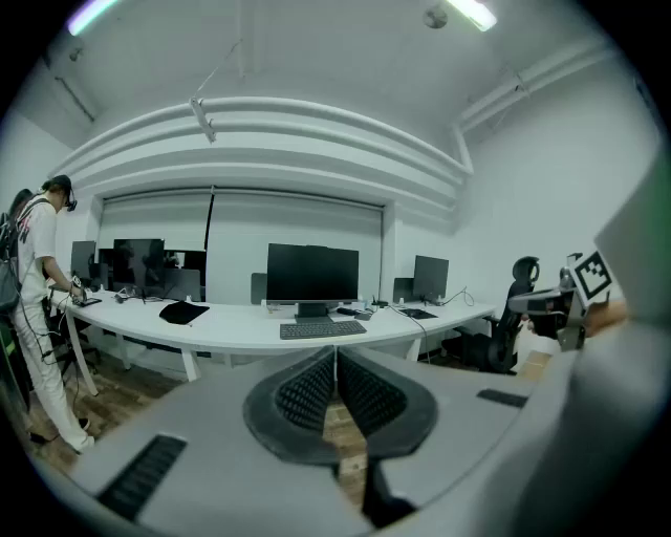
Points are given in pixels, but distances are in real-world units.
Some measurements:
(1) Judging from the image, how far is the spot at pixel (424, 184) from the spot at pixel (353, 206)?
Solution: Approx. 0.85 metres
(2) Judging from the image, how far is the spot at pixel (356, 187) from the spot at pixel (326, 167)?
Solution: Approx. 0.34 metres
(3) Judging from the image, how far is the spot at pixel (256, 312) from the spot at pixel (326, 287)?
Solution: Approx. 0.51 metres
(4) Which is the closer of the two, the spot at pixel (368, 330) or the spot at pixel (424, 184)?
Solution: The spot at pixel (368, 330)
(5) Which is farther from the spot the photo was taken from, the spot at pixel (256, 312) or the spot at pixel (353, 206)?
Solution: The spot at pixel (353, 206)
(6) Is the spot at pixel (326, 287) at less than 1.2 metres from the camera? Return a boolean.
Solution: True
